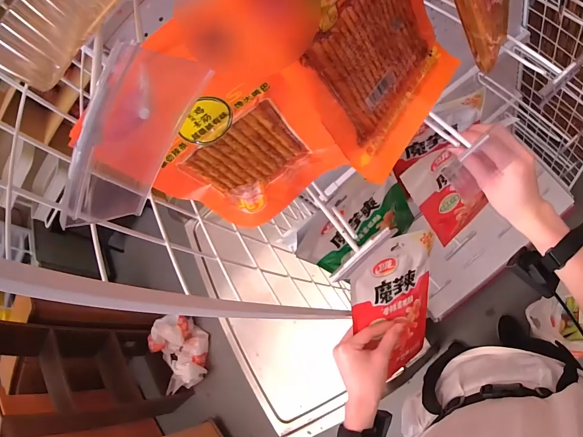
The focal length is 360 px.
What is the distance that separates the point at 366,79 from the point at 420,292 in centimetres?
35.3

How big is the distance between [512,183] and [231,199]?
0.285m

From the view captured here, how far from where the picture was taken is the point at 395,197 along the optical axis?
49.6 cm

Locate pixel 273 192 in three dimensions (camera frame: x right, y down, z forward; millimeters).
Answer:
(-18, -24, 337)

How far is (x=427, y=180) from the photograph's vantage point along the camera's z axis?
0.408 meters

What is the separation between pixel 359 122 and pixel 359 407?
1.181 feet

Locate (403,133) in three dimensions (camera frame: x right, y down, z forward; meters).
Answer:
(0.113, -0.089, 0.355)

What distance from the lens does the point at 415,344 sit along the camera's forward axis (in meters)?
0.549

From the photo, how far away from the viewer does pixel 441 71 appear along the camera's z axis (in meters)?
0.351

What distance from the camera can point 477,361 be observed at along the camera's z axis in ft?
1.533

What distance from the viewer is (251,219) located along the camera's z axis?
0.356 metres

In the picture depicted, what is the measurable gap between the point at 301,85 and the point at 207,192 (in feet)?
0.412

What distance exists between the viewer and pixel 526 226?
0.347m

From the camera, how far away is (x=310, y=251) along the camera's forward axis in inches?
17.83

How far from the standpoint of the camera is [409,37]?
1.008 feet

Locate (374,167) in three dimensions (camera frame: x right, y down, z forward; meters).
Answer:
(0.083, -0.052, 0.359)
